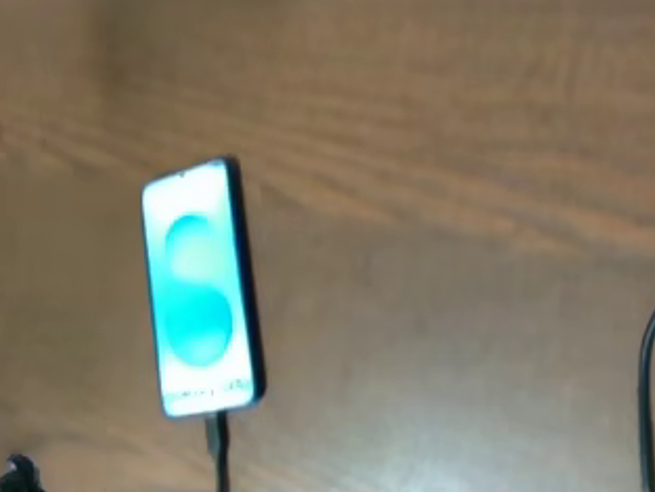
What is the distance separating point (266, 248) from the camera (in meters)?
0.434

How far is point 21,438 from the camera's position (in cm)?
51.2

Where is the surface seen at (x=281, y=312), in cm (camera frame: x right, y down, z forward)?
(-2.8, 4.2, 42.3)

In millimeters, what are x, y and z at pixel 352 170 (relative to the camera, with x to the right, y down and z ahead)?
(16, -45, 413)

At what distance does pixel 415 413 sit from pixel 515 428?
5.6 centimetres

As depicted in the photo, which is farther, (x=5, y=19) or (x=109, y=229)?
(x=5, y=19)

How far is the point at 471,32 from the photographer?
388 mm

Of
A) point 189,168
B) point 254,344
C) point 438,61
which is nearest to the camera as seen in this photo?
point 438,61

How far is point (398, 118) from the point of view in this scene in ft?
1.321

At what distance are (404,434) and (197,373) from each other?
5.60 inches

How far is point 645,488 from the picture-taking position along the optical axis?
1.036 feet

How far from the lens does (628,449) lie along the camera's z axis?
1.055 feet

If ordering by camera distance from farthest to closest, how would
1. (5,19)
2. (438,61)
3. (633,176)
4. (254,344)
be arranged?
(5,19)
(254,344)
(438,61)
(633,176)

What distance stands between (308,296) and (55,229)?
8.84 inches

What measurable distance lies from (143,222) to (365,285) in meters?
0.174

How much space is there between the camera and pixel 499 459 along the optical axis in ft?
1.150

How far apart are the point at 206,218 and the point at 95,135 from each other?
132 millimetres

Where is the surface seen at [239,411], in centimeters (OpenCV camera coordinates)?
(-5.4, 10.4, 42.8)

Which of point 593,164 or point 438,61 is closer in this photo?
point 593,164

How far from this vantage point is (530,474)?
0.342 m

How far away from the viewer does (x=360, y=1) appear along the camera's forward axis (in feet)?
1.396

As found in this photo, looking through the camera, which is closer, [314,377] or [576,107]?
[576,107]

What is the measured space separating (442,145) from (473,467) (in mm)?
179
